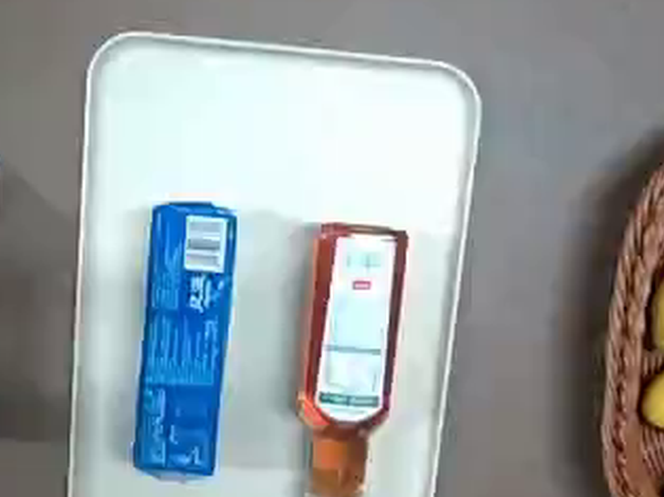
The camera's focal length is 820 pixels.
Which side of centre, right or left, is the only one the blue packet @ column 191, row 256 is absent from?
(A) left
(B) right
B
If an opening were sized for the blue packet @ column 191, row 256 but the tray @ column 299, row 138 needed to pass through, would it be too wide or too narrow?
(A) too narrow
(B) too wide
A
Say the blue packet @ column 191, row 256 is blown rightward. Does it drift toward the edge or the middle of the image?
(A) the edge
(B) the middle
B
